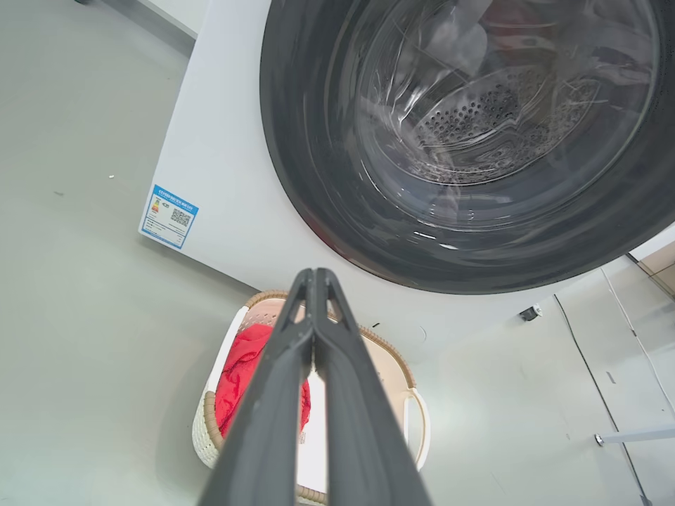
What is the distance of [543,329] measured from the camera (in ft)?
4.39

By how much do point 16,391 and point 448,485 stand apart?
28.64 inches

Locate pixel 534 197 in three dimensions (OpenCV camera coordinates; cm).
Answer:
(25.4, -7.1, 46.2)

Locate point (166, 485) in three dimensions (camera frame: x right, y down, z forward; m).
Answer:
(-0.209, 0.287, 0.387)

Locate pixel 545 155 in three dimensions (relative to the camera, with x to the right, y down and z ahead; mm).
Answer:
(261, -122, 448)

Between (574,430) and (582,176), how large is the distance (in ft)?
3.27

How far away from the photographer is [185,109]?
0.41 metres

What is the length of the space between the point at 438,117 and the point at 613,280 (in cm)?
262.7

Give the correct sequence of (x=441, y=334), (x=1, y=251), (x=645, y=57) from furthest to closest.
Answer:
(x=441, y=334), (x=1, y=251), (x=645, y=57)

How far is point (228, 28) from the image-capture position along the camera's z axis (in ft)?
1.13

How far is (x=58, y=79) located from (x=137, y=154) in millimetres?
260

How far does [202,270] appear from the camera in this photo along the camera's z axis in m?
0.62

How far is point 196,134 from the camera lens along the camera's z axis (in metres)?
0.42

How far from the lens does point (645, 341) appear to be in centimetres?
197.9

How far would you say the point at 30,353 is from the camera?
387 mm

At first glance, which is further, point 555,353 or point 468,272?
point 555,353

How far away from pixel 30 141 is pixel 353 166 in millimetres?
602

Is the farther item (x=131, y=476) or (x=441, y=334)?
(x=441, y=334)

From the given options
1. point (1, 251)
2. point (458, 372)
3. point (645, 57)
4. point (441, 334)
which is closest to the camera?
point (645, 57)

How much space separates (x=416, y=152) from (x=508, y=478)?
0.77 meters

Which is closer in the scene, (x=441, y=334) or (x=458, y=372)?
(x=441, y=334)

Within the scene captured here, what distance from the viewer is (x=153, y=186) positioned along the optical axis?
1.587 feet

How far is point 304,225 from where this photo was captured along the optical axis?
0.50m
